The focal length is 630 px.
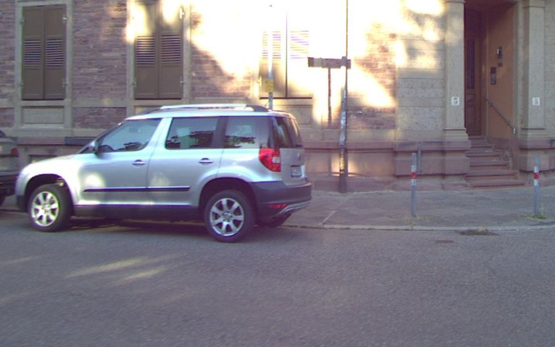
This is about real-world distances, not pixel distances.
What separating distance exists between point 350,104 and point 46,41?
22.8 feet

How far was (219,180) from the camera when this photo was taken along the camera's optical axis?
805 centimetres

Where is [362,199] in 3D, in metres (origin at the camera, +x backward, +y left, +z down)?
(-10.83, -1.47, 0.42)

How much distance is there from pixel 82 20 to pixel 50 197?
20.6 ft

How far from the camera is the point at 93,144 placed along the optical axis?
8.21 metres

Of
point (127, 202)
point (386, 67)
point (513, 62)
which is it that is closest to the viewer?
point (127, 202)

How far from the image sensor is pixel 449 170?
40.9 ft

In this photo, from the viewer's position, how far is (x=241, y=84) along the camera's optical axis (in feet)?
41.5

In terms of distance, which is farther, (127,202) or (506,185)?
(506,185)

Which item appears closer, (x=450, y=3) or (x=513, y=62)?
(x=450, y=3)

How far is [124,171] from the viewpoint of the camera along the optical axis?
8.11 meters

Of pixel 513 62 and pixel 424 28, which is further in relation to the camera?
pixel 513 62

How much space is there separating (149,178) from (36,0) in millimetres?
7821

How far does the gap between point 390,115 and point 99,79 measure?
6269mm

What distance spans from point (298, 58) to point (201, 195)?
17.0 feet

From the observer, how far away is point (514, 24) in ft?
43.1

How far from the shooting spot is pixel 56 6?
13674 mm

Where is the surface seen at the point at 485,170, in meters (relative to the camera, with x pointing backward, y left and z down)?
(-12.95, -4.35, -0.06)

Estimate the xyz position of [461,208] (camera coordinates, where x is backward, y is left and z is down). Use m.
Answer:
(-9.96, -2.94, 0.53)

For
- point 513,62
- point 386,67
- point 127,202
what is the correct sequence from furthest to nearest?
point 513,62 > point 386,67 > point 127,202

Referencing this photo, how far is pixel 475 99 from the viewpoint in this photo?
14291 millimetres

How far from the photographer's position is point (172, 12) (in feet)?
42.3

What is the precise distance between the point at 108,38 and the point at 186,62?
6.18 ft
